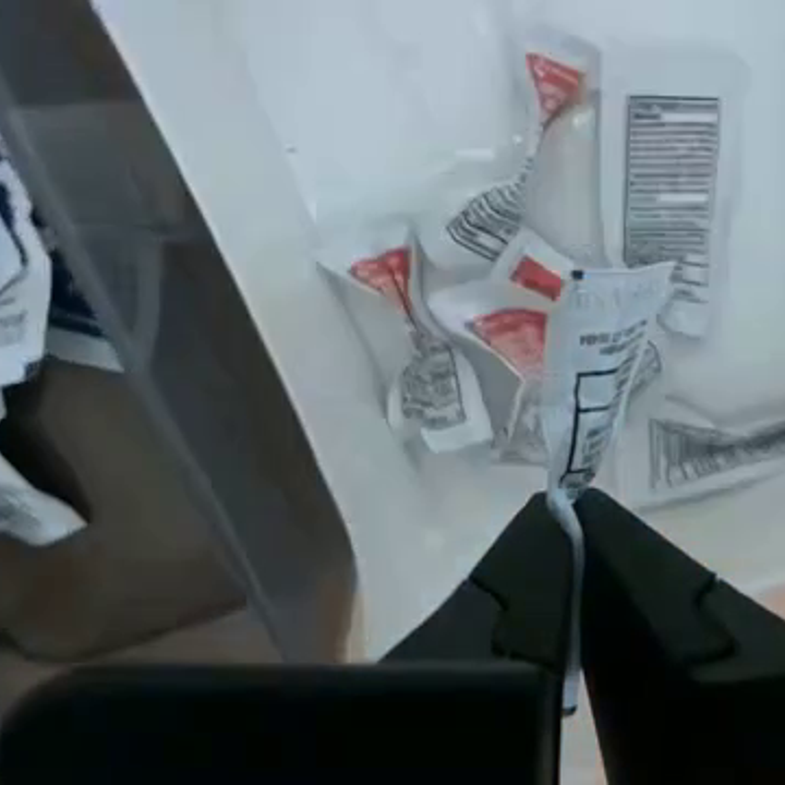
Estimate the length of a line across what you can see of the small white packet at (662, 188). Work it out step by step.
Actual size ≈ 3.2 cm
Edge pixels: (600, 184), (735, 194)
Size in the image = √((735 - 600)² + (194 - 184)²) = 135 px
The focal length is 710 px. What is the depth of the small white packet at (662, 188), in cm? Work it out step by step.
Distance = focal length · actual size / size in the image = 710 · 3.2 / 135 = 16.8 cm
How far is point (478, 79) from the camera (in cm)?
16.2
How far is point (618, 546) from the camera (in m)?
0.082
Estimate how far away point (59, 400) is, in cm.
18.6
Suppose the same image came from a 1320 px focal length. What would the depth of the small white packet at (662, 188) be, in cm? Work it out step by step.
Distance = focal length · actual size / size in the image = 1320 · 3.2 / 135 = 31.3 cm
